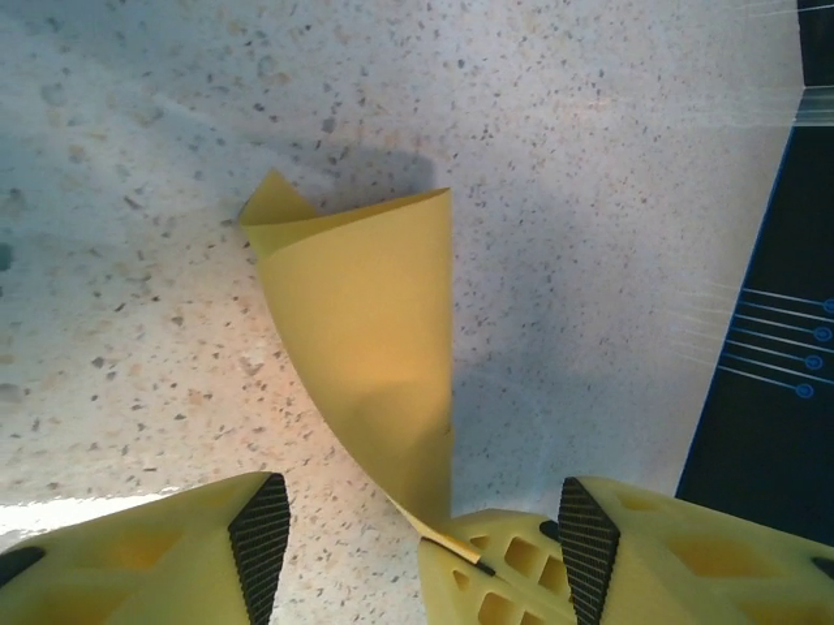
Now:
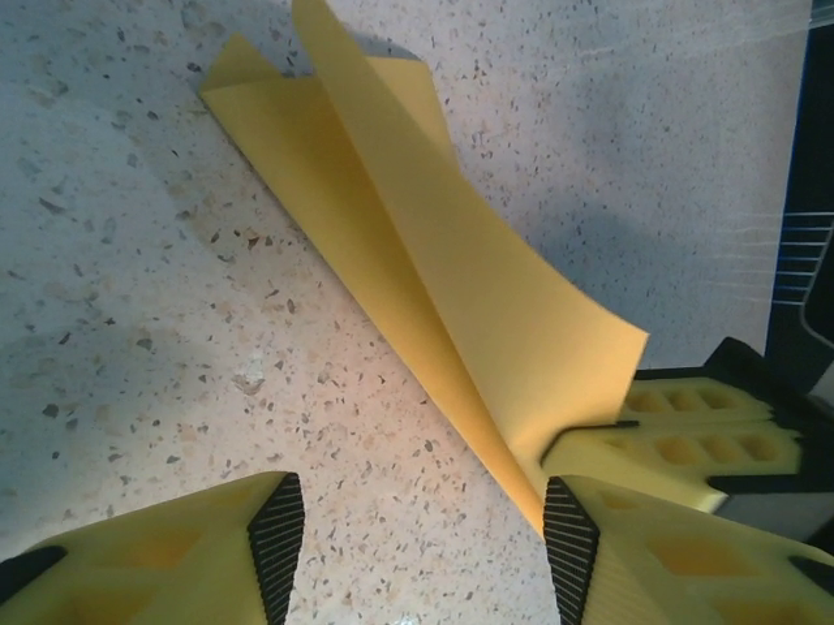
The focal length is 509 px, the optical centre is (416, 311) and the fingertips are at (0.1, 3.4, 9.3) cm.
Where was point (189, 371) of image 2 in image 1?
[207, 348]
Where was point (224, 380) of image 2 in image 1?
[232, 360]
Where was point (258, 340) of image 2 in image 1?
[265, 332]
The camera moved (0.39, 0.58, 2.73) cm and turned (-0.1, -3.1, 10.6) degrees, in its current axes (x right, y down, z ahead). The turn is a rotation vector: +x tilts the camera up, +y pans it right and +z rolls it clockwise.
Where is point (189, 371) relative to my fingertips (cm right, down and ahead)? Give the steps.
Match in image 1: (207, 348)
Lens distortion: small
With the camera's turn undone = (207, 348) rotated by (0.1, 3.1, -10.6) degrees = (248, 381)
Disparity in x = 248 − 189 = 59 px
Pixels from centre = 248 − 416 = -168 px
Depth = (focal length × move right − pixels from centre × move ahead) / disparity = (509 × 0.39 − (-168) × 2.73) / 59 = (198.51 − (-458.64)) / 59 = 657.15 / 59 = 11.1 cm
Right of the camera = (x − centre x) × depth / focal length = (189 − 416) × 11.1 / 509 = -5.0 cm
Down from the camera = (y − centre y) × depth / focal length = (371 − 311) × 11.1 / 509 = 1.3 cm
From the fingertips = (right, down, depth) − fingertips = (-5.0, 1.3, 11.1) − (0.1, 3.4, 9.3) = (-5.1, -2.1, 1.8) cm
If I closed now, would that point be between the fingertips? no
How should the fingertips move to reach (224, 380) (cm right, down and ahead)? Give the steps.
Match in image 1: (232, 360)
Lens distortion: small
With the camera's turn undone = (232, 360) rotated by (0.1, 3.1, -10.6) degrees = (274, 388)
Disparity in x = 274 − 224 = 50 px
Pixels from centre = 274 − 416 = -142 px
Depth = (focal length × move right − pixels from centre × move ahead) / disparity = (509 × 0.39 − (-142) × 2.73) / 50 = (198.51 − (-387.66)) / 50 = 586.17 / 50 = 11.7 cm
Right of the camera = (x − centre x) × depth / focal length = (224 − 416) × 11.7 / 509 = -4.4 cm
Down from the camera = (y − centre y) × depth / focal length = (380 − 311) × 11.7 / 509 = 1.6 cm
From the fingertips = (right, down, depth) − fingertips = (-4.4, 1.6, 11.7) − (0.1, 3.4, 9.3) = (-4.5, -1.8, 2.4) cm
If I closed now, would that point be between the fingertips? no
